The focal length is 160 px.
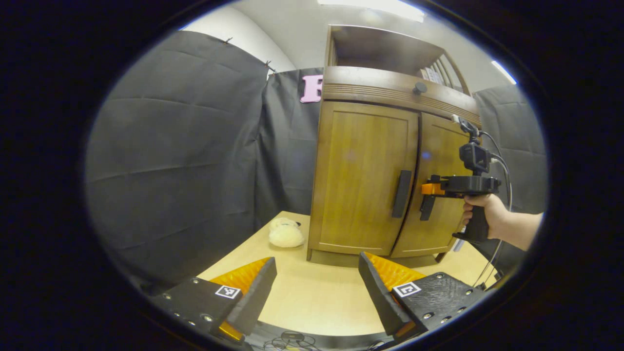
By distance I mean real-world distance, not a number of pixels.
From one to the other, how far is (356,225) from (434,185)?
0.192m

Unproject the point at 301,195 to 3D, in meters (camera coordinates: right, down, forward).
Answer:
(-0.050, 0.096, 0.755)

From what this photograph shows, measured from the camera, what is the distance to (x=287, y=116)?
2.540 ft

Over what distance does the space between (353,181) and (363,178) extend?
0.86 inches

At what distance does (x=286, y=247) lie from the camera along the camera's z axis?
0.419 metres

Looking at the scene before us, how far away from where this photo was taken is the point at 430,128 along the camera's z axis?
248mm

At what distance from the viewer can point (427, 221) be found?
0.922ft

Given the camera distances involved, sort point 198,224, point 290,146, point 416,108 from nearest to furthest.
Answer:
1. point 416,108
2. point 198,224
3. point 290,146

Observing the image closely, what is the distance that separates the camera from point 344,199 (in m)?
0.313

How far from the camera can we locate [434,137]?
24.9 centimetres

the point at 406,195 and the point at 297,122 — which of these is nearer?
the point at 406,195

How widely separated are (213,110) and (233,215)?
22.38 inches

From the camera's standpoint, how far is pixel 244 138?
0.710 meters

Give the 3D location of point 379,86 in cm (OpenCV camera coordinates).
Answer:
(14.6, -22.6, 25.8)

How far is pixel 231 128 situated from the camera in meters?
0.646

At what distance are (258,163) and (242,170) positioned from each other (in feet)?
0.320

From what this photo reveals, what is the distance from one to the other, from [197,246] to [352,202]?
0.665 metres

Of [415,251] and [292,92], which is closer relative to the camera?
[415,251]

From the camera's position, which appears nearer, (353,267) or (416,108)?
(416,108)

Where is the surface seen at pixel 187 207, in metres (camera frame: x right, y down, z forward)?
(-0.491, 0.131, 0.464)

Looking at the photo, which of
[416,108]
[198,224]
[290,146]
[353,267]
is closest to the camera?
[416,108]

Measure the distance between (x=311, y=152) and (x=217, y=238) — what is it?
2.144 ft
